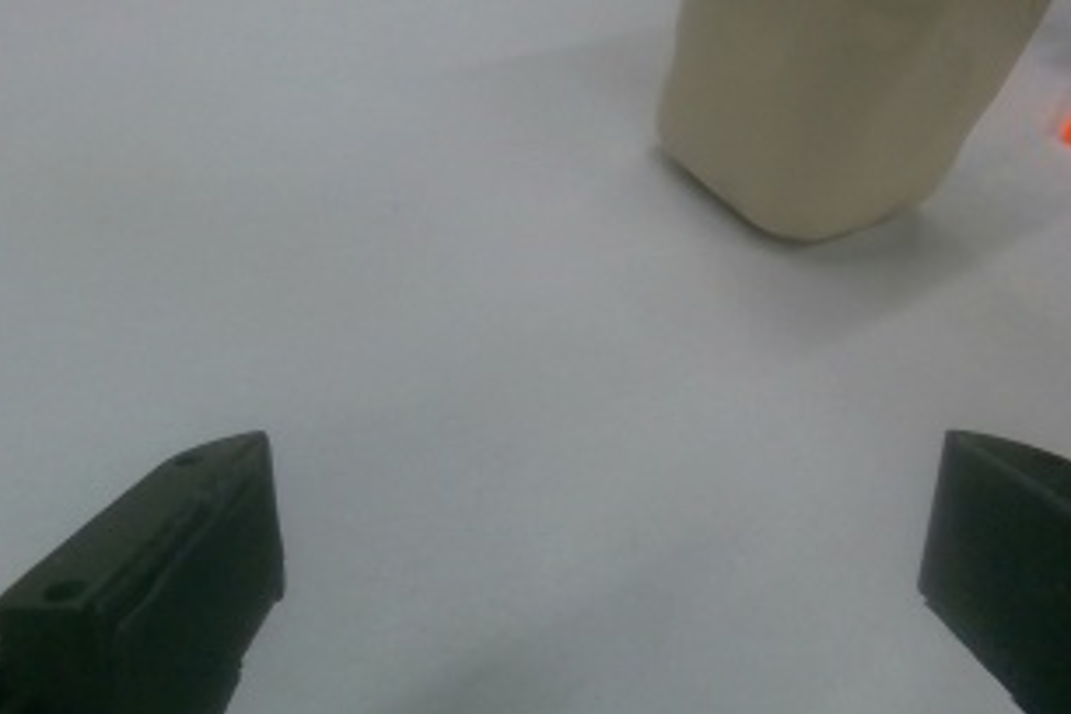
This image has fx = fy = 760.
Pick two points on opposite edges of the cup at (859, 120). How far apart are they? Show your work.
Real size ≈ 9.6 cm
Opposite edges: (659, 120), (978, 120)
Size in pixels = 978 − 659 = 319 px
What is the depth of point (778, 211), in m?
0.230
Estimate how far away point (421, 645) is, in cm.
14.3
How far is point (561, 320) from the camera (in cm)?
20.7
